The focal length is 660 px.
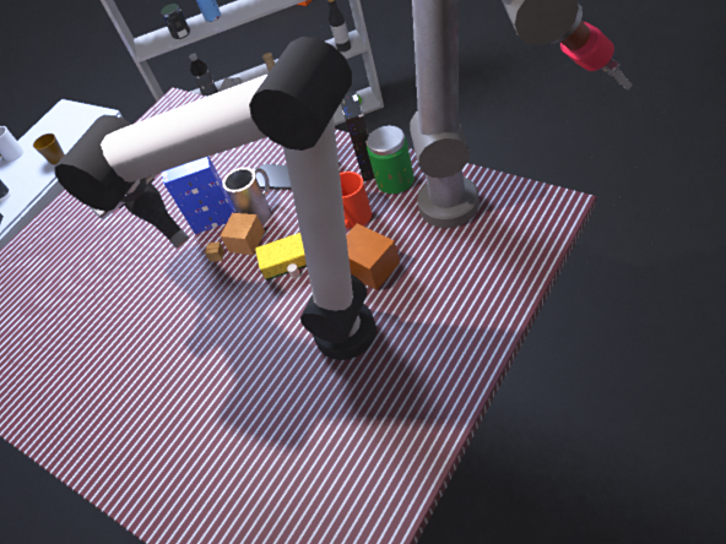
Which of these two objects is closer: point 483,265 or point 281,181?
point 483,265

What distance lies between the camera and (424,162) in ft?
4.05

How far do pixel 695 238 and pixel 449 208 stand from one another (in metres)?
1.21

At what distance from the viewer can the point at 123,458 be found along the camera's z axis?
119.7 cm

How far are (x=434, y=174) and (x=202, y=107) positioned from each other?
0.56 metres

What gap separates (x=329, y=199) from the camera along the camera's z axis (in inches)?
35.67

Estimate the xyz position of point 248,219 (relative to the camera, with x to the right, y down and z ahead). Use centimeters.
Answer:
(-24.6, -11.2, 142.7)

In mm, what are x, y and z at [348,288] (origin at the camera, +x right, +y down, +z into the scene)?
(-24, 28, 1114)

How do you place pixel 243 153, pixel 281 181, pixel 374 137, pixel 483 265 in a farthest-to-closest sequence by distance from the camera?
pixel 243 153
pixel 281 181
pixel 374 137
pixel 483 265

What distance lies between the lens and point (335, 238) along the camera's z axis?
980 millimetres

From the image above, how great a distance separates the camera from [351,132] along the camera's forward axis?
1395 mm

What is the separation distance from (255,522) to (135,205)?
1.825 feet

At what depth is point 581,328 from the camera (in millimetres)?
2043

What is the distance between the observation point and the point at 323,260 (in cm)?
101.5

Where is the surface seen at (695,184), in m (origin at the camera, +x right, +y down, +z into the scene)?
(1.148, -0.303, 2.292)

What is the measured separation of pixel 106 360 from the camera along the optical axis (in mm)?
1344

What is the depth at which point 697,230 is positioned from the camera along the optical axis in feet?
7.13

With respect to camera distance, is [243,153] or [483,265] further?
[243,153]

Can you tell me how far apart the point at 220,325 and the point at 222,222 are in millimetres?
282

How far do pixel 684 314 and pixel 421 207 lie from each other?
3.563 ft

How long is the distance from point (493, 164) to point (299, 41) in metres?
1.87

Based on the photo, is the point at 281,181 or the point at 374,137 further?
the point at 281,181

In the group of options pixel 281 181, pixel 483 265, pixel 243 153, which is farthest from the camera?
pixel 243 153
